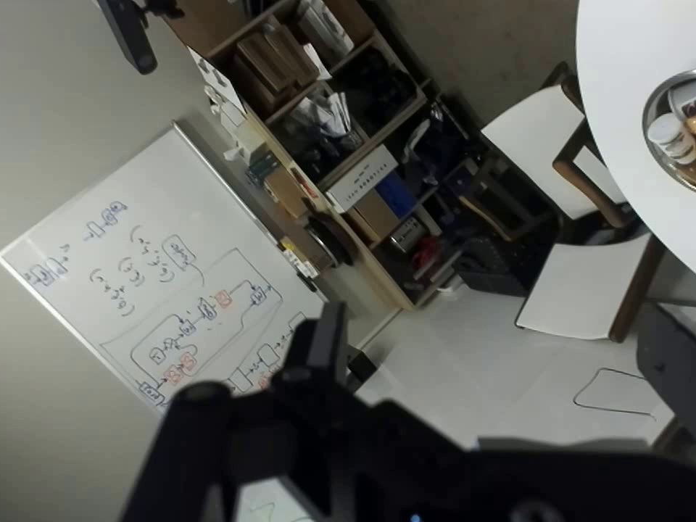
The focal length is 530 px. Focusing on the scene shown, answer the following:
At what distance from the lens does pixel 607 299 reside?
1.418 meters

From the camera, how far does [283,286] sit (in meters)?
2.811

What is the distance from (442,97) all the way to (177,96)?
128.3 cm

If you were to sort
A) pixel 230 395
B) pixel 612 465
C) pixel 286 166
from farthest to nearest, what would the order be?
1. pixel 286 166
2. pixel 230 395
3. pixel 612 465

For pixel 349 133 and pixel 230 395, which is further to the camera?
pixel 349 133

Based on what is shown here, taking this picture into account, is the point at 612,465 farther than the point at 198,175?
No

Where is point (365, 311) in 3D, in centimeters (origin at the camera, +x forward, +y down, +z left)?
(285.9, 27.1, -9.4)

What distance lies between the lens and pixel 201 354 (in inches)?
108.50

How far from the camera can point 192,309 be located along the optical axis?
2.733 metres

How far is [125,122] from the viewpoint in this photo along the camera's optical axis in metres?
2.619

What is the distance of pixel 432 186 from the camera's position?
8.243ft

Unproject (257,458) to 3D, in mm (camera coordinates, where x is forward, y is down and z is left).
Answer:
(114, 42, 19)

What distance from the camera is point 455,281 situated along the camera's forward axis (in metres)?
2.576

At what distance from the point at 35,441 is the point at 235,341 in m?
1.000

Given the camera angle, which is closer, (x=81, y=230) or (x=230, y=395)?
(x=230, y=395)

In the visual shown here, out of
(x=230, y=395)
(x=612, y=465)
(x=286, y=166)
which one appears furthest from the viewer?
(x=286, y=166)

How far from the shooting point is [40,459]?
2.625 meters

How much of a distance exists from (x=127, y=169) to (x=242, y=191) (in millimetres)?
535

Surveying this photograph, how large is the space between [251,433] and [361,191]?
7.614 feet

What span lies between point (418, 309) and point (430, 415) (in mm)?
892

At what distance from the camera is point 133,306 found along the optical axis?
2.674 meters

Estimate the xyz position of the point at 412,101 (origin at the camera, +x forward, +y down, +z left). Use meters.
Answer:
(2.484, -0.752, -0.306)

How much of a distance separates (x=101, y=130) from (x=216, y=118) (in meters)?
0.521
